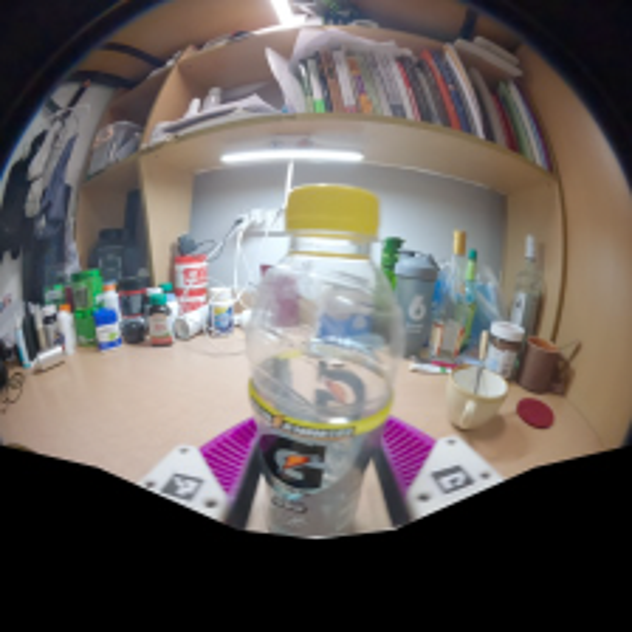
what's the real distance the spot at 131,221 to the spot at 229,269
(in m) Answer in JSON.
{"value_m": 0.532}
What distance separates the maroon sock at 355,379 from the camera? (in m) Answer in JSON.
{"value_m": null}
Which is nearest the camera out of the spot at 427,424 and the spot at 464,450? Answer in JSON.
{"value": "spot at 464,450"}
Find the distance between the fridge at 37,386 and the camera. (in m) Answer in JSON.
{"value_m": null}
